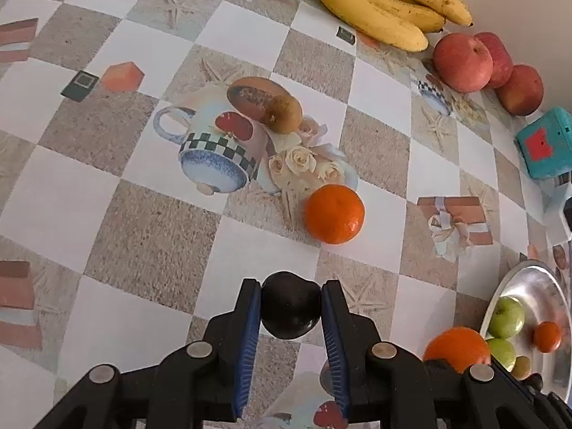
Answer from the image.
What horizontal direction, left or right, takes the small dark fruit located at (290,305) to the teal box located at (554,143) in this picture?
right

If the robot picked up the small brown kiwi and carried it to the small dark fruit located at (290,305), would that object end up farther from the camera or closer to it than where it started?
closer

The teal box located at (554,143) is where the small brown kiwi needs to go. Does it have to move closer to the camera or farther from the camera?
farther

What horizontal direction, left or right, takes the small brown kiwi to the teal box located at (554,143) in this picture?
right

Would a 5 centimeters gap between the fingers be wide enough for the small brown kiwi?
yes

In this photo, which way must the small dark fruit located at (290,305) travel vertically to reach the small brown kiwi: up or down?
up

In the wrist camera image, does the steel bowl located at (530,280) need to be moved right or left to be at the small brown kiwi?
left

